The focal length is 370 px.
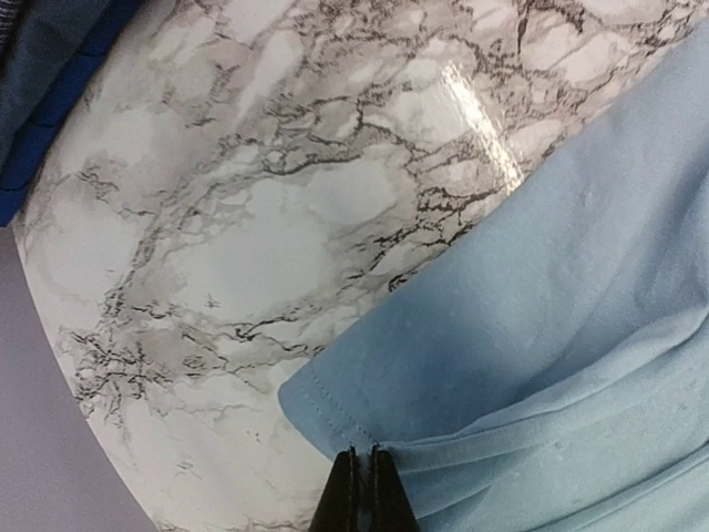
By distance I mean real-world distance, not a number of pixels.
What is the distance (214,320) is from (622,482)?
0.190 meters

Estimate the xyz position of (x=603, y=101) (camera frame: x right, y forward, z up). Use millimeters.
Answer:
(85, 103, 60)

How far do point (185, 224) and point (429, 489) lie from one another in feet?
0.489

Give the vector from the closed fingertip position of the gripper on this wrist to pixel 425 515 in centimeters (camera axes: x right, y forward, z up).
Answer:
(2.4, 3.1, -4.2)

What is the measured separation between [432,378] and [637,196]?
0.097 m

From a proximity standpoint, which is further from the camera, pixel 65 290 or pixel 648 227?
pixel 65 290

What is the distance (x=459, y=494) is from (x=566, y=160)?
12.9 centimetres

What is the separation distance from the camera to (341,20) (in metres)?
0.123

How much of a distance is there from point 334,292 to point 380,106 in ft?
0.230

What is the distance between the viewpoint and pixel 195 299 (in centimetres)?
15.8

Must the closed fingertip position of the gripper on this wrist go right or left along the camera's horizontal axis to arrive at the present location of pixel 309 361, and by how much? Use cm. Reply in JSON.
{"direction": "left", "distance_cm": 2.2}

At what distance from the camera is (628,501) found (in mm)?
108

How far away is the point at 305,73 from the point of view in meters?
0.130

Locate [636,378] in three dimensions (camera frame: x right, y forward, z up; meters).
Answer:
(0.100, 0.107, -0.038)

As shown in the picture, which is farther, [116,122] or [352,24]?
[116,122]

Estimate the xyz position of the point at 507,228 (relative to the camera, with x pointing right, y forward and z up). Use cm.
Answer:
(4.8, 11.6, 1.5)

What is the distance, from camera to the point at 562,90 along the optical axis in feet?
0.349

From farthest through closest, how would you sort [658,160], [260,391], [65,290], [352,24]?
[65,290], [260,391], [352,24], [658,160]

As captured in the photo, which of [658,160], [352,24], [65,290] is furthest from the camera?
[65,290]

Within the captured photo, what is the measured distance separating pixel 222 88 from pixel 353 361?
12.6cm

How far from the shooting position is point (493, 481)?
12.6 cm

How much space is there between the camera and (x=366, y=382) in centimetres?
13.3

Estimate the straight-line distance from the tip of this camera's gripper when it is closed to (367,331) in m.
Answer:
0.052

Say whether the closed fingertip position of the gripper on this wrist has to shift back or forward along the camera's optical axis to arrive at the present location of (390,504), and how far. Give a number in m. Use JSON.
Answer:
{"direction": "back", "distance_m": 0.027}

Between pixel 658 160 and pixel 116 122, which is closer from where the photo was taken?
pixel 658 160

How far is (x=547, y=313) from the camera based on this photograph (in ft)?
0.380

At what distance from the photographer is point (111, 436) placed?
0.199 m
